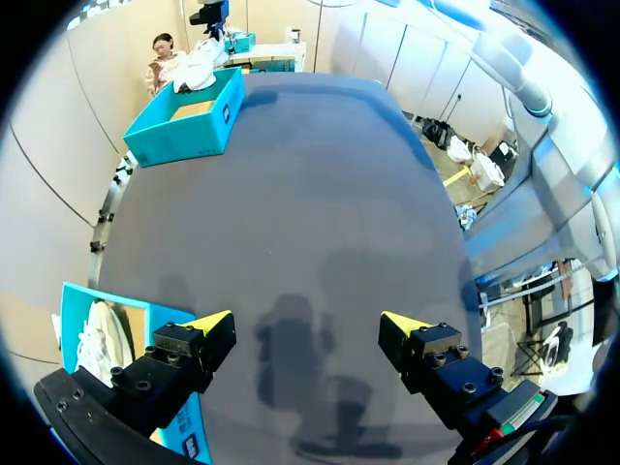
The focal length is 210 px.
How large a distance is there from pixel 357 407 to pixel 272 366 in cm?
17.8

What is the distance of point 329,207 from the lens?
44.0 centimetres

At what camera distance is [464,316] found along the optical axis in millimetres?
350

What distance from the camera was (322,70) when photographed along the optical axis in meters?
1.678

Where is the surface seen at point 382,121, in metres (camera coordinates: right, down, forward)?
(0.268, -0.419, 0.622)

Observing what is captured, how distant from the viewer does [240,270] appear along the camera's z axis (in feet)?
1.204

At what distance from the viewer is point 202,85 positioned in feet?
1.174

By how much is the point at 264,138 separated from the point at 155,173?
345mm

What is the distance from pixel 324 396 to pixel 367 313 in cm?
17.6

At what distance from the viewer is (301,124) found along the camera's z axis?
566 mm

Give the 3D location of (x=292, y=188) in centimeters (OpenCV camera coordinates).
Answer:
(-3.6, -11.1, 45.5)

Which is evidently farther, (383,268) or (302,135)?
(302,135)

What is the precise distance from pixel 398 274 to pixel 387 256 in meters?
0.045

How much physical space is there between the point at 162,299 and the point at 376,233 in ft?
1.543

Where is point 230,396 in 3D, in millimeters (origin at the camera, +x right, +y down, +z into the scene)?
(-139, 284, 263)

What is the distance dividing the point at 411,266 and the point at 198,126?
1.923 feet

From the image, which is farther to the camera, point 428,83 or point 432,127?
point 432,127

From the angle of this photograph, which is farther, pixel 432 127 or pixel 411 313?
pixel 432 127

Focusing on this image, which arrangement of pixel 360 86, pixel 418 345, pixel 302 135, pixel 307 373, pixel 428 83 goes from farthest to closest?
pixel 428 83 > pixel 360 86 > pixel 302 135 > pixel 307 373 > pixel 418 345

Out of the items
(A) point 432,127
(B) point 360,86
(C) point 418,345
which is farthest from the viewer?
(A) point 432,127

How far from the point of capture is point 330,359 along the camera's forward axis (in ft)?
1.020

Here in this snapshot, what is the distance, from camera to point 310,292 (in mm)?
361

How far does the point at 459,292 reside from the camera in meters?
0.375
